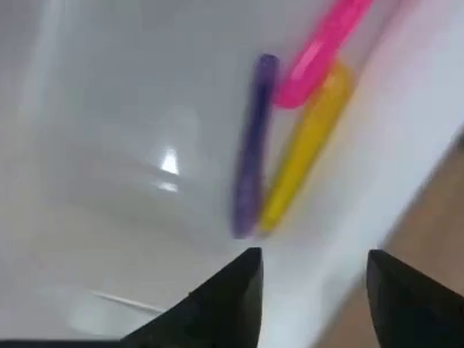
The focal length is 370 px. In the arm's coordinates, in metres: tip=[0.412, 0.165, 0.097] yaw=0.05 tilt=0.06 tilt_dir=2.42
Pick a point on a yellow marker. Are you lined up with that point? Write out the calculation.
Yellow marker: pixel (308, 144)
Where the gripper would land: (315, 191)
Gap right in the picture ~ -0.004 m
Gap up in the picture ~ 0.024 m
Picture right, in the arm's axes = (cos(yaw), sin(yaw)) = (cos(0.05), sin(0.05)) = (0.999, 0.050)
Picture up, in the arm's axes = (-sin(yaw), cos(yaw)) = (-0.050, 0.999)
Move = gap right * picture right + gap up * picture up = -0.004 * (0.999, 0.050) + 0.024 * (-0.050, 0.999) = (-0.005, 0.024) m
Target = tip + move = (0.412, 0.165) + (-0.005, 0.024) = (0.407, 0.189) m
Length of the move = sqrt((-0.005)**2 + 0.024**2) = 0.025 m
Lined up (within 0.02 m)? 0.025 >= 0.02, so no
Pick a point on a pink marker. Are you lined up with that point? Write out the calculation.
Pink marker: pixel (321, 47)
Where the gripper would land: (315, 191)
Gap right in the picture ~ 0.001 m
Gap up in the picture ~ 0.067 m
Picture right, in the arm's axes = (cos(yaw), sin(yaw)) = (cos(0.05), sin(0.05)) = (0.999, 0.050)
Picture up, in the arm's axes = (-sin(yaw), cos(yaw)) = (-0.050, 0.999)
Move = gap right * picture right + gap up * picture up = 0.001 * (0.999, 0.050) + 0.067 * (-0.050, 0.999) = (-0.002, 0.067) m
Target = tip + move = (0.412, 0.165) + (-0.002, 0.067) = (0.410, 0.232) m
Length of the move = sqrt((-0.002)**2 + 0.067**2) = 0.067 m
Lined up (within 0.02 m)? 0.067 >= 0.02, so no
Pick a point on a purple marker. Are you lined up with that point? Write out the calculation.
Purple marker: pixel (252, 144)
Where the gripper would land: (315, 191)
Gap right in the picture ~ -0.031 m
Gap up in the picture ~ 0.025 m
Picture right, in the arm's axes = (cos(yaw), sin(yaw)) = (cos(0.05), sin(0.05)) = (0.999, 0.050)
Picture up, in the arm's axes = (-sin(yaw), cos(yaw)) = (-0.050, 0.999)
Move = gap right * picture right + gap up * picture up = -0.031 * (0.999, 0.050) + 0.025 * (-0.050, 0.999) = (-0.032, 0.023) m
Target = tip + move = (0.412, 0.165) + (-0.032, 0.023) = (0.380, 0.188) m
Length of the move = sqrt((-0.032)**2 + 0.023**2) = 0.039 m
Lined up (within 0.02 m)? 0.039 >= 0.02, so no
